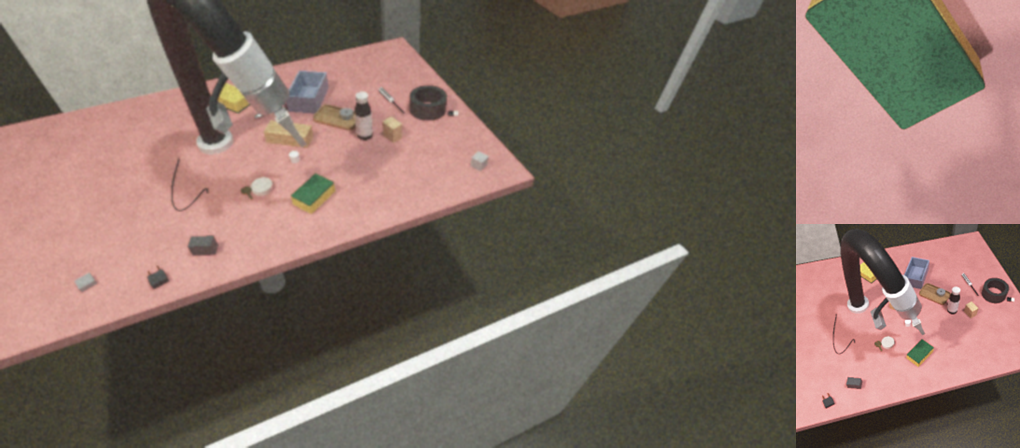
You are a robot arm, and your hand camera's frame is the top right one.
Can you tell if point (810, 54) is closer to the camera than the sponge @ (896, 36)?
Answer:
no
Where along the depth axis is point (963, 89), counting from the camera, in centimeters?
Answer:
Somewhere near 27 centimeters.
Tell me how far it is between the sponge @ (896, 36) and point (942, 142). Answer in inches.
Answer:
About 4 inches, straight-line.
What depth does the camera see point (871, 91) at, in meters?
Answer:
Roughly 0.27 meters from the viewpoint.
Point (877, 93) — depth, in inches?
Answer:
Somewhere near 11 inches.
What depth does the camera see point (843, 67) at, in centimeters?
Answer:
30 centimeters from the camera.
